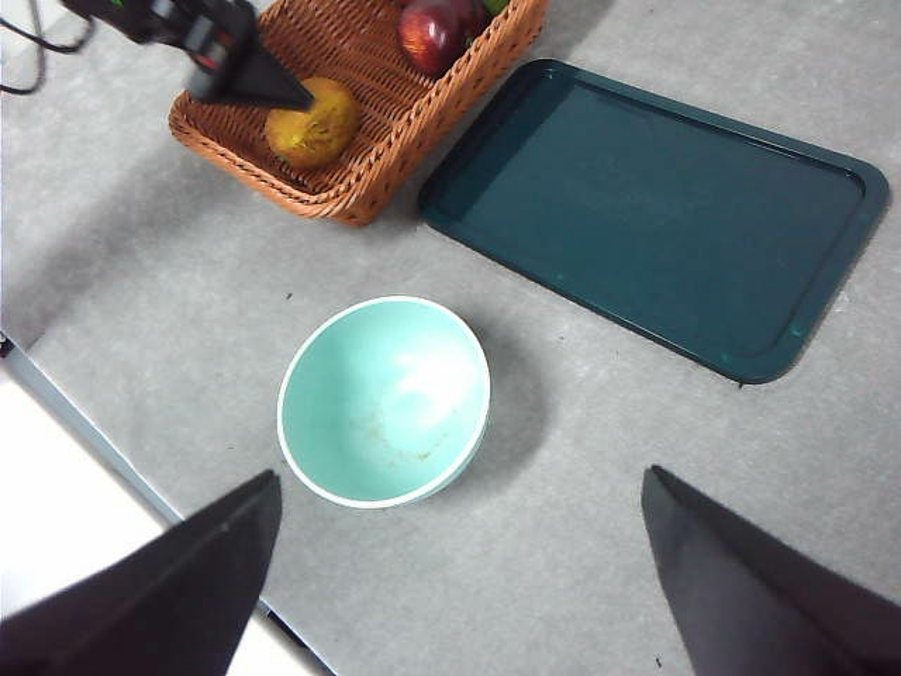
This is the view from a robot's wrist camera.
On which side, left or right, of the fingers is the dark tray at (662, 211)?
right
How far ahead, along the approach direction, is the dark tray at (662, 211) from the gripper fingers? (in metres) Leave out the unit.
0.307
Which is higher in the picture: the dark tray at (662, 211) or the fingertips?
the dark tray at (662, 211)
